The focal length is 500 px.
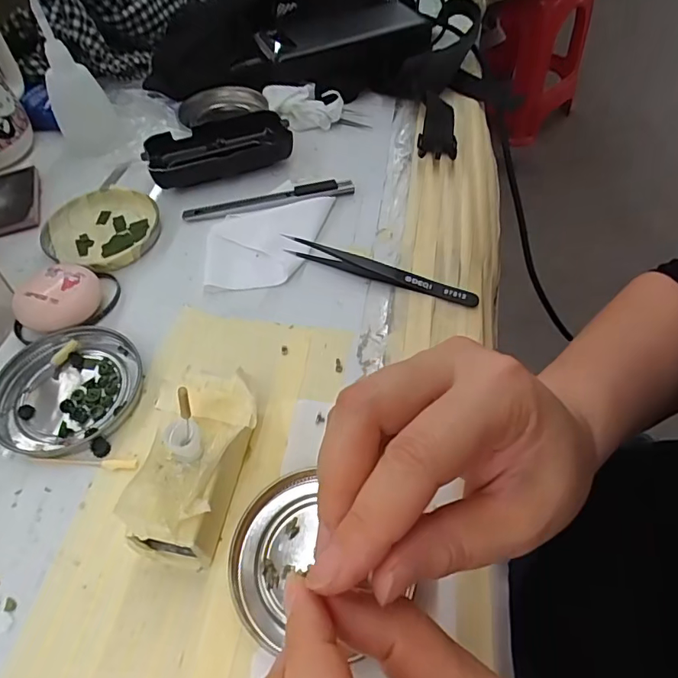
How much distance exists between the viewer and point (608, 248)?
5.131ft

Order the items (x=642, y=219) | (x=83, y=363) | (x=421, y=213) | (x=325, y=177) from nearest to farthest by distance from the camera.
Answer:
(x=83, y=363)
(x=421, y=213)
(x=325, y=177)
(x=642, y=219)

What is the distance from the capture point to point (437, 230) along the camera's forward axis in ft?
1.112

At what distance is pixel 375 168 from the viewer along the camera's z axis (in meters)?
0.397

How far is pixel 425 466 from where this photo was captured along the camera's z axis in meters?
0.138

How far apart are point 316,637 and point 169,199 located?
327 millimetres

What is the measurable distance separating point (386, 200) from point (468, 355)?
0.763 feet

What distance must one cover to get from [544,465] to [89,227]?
34.0cm

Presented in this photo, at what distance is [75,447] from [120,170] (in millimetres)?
244

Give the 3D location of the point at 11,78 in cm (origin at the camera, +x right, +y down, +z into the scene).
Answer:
(-27.9, -22.2, 42.3)

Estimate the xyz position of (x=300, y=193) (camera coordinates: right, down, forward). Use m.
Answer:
(-0.028, -0.107, 0.367)

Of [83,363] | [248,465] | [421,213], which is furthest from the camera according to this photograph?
[421,213]

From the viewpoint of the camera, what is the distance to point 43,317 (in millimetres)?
290

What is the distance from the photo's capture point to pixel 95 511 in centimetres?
23.8

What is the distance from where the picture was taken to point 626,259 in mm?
1598

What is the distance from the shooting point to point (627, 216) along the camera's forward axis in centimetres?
150.2

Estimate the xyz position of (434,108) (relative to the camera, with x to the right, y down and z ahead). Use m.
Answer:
(0.076, -0.182, 0.393)

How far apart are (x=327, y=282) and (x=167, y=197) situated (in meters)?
0.146

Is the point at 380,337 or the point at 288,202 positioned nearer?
the point at 380,337

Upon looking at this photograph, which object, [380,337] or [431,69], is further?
[431,69]

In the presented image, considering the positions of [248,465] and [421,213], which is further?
[421,213]

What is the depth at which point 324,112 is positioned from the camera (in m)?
0.425

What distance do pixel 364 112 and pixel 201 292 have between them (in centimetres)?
23.3
